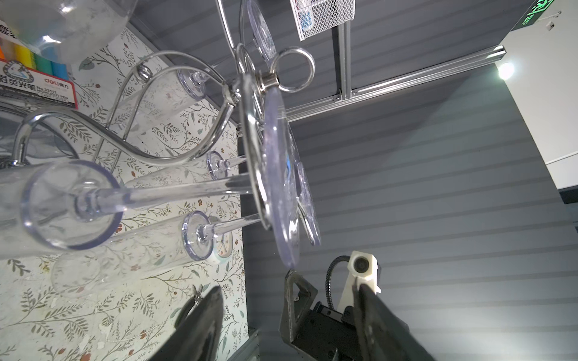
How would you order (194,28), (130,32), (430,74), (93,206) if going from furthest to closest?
(430,74)
(194,28)
(130,32)
(93,206)

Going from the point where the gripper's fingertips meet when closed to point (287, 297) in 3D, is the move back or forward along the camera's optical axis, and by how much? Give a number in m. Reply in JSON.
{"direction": "forward", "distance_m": 0.141}

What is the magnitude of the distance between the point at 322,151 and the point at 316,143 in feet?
0.126

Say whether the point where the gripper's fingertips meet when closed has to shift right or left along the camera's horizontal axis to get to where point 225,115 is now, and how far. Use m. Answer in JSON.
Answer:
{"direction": "left", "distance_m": 0.051}

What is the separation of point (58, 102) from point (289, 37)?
0.484m

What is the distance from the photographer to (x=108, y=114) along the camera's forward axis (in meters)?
0.360

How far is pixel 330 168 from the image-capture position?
75.1 centimetres

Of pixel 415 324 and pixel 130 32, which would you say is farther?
pixel 415 324

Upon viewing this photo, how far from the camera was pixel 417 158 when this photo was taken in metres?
0.670

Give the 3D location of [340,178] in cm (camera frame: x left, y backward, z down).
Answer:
(-18.6, -73.1, -0.7)

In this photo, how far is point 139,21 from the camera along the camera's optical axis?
1.507ft

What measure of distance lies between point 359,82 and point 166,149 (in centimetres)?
65.6

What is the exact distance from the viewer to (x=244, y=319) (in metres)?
0.638

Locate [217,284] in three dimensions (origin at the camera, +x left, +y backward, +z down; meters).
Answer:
(0.194, -0.548, 0.262)

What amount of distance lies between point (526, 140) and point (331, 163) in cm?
56.5

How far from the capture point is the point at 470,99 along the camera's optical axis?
66.1 cm

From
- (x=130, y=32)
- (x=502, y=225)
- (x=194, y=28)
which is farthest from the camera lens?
(x=502, y=225)

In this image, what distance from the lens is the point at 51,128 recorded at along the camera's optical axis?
27.4 centimetres

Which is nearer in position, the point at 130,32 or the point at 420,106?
the point at 130,32

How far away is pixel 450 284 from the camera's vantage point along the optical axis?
575mm

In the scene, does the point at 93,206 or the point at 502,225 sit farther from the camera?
the point at 502,225

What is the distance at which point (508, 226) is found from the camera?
56.3 cm

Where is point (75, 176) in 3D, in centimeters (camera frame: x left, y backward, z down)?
(10.7, -10.1, -0.2)

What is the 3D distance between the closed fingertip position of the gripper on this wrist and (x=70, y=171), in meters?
0.120

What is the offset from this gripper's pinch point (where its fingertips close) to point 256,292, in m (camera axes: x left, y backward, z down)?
(0.117, -0.639, 0.327)

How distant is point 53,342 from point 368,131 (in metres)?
0.837

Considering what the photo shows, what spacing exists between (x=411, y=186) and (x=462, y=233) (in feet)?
0.589
